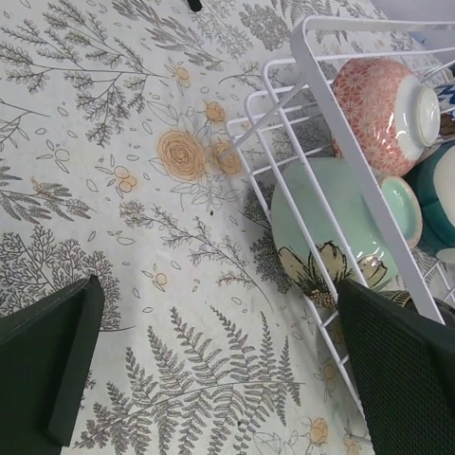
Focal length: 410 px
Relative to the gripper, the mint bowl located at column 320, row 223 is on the right.
